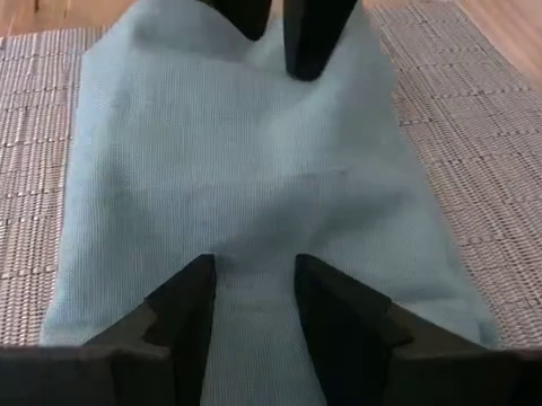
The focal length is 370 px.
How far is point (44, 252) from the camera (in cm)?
12.1
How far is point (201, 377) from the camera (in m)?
0.09
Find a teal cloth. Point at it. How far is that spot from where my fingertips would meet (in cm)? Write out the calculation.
Where the fingertips would meet: at (254, 270), depth ≈ 11.0 cm
Teal cloth: at (242, 164), depth ≈ 12.3 cm
Ahead = object depth - fingertip depth = 12.3 - 11.0 = 1.3 cm
Right of the fingertips ≈ -0.3 cm
Down from the fingertips ≈ -3.3 cm
Straight-line distance = √(ahead² + right² + down²) = √(1.3² + (-0.3)² + (-3.3)²) = 3.6 cm
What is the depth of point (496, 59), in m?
0.18
